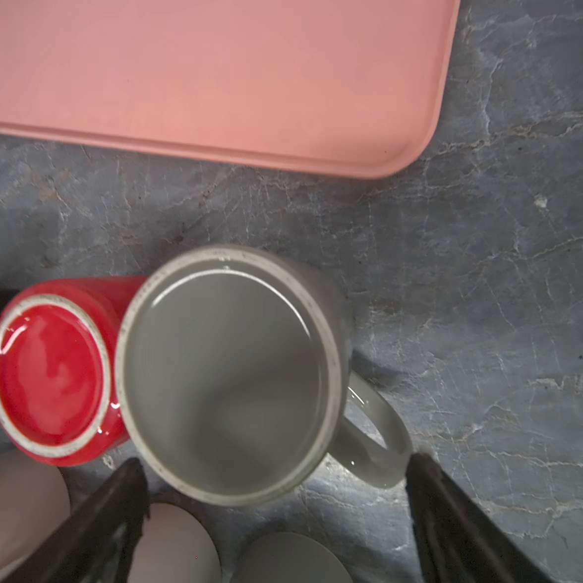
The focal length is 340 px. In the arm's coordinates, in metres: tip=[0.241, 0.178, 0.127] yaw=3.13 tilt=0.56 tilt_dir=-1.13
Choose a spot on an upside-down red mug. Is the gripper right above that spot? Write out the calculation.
Upside-down red mug: at (49, 375)
Going straight down, the gripper lands at: (274, 470)
Gap right in the image ≈ -0.113 m
Gap up in the image ≈ 0.015 m
Image right, in the arm's axes = (cos(yaw), sin(yaw)) = (cos(3.13), sin(3.13)) = (-1.000, 0.012)
Image up, in the arm's axes = (-sin(yaw), cos(yaw)) = (-0.012, -1.000)
Move = gap right × image right + gap up × image up = -0.113 × (-1.000, 0.012) + 0.015 × (-0.012, -1.000) = (0.113, -0.016) m
New position = tip + move = (0.241, 0.178) + (0.113, -0.016) = (0.354, 0.162) m
Length of the move = √(0.113² + (-0.016)²) = 0.114 m
Lined up (within 0.02 m)? 0.114 ≥ 0.02, so no
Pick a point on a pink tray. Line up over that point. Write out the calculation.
Pink tray: at (198, 68)
Going straight down, the gripper lands at: (274, 470)
Gap right in the image ≈ -0.079 m
Gap up in the image ≈ 0.191 m
Image right, in the arm's axes = (cos(yaw), sin(yaw)) = (cos(3.13), sin(3.13)) = (-1.000, 0.012)
Image up, in the arm's axes = (-sin(yaw), cos(yaw)) = (-0.012, -1.000)
Move = gap right × image right + gap up × image up = -0.079 × (-1.000, 0.012) + 0.191 × (-0.012, -1.000) = (0.077, -0.192) m
New position = tip + move = (0.241, 0.178) + (0.077, -0.192) = (0.318, -0.014) m
Length of the move = √(0.077² + (-0.192)²) = 0.207 m
Lined up before the move (within 0.02 m)? 0.207 ≥ 0.02, so no
